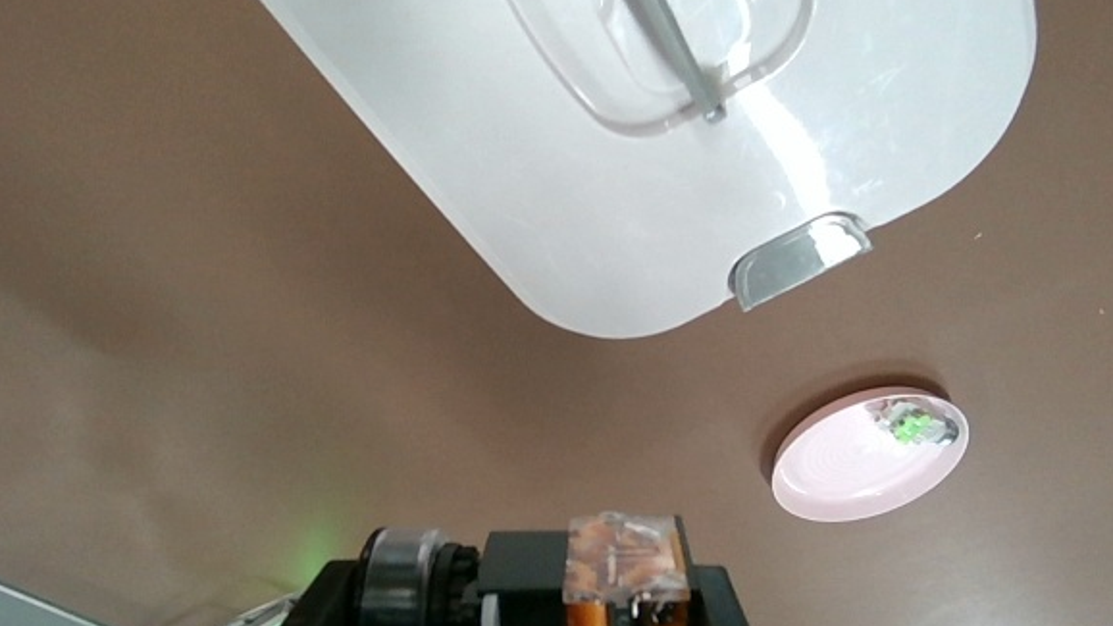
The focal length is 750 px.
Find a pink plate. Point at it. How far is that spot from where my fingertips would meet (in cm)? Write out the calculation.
Where the fingertips would meet: at (525, 619), depth ≈ 16.4 cm
Pink plate: at (867, 457), depth ≈ 70.0 cm
Ahead = object depth - fingertip depth = 70.0 - 16.4 = 53.6 cm
Right of the fingertips ≈ 28.8 cm
Down from the fingertips ≈ 5.1 cm
Distance = √(ahead² + right² + down²) = √(53.6² + 28.8² + 5.1²) = 61.1 cm
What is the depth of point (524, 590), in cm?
13.4
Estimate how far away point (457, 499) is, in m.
0.689
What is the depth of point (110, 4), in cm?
37.7
